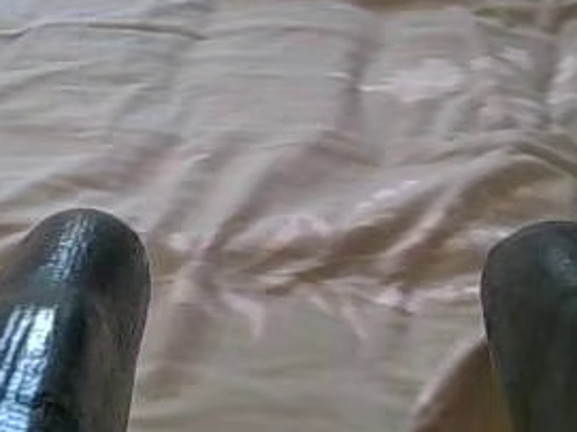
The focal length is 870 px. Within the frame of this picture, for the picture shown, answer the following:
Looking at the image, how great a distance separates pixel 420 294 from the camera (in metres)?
0.49

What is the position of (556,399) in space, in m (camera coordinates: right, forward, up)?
(0.027, 0.086, -0.018)

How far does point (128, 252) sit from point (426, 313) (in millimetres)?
402

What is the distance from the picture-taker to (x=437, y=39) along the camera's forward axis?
0.68m

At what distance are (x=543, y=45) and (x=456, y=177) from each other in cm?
18.7

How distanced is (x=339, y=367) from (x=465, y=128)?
0.23 m

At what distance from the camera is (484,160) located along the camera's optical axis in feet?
1.87

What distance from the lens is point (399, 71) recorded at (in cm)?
65.2

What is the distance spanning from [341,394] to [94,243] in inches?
14.23

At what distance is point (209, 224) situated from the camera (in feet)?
1.71

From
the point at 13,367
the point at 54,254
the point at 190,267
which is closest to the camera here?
the point at 13,367

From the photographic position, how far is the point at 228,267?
19.53 inches

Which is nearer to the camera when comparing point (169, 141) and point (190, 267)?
point (190, 267)

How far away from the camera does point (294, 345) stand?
45.9cm

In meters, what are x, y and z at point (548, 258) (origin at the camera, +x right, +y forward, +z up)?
(0.028, 0.091, -0.005)

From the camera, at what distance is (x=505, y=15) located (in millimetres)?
704

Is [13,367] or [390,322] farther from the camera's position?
[390,322]

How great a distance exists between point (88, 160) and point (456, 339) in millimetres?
266

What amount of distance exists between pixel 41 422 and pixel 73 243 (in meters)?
0.03

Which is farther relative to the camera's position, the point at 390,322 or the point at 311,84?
the point at 311,84

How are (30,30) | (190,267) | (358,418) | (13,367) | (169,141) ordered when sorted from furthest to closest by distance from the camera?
1. (30,30)
2. (169,141)
3. (190,267)
4. (358,418)
5. (13,367)

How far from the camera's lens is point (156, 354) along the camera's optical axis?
17.72 inches

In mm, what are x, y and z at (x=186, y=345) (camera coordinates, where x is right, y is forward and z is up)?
(-54, 456, -70)
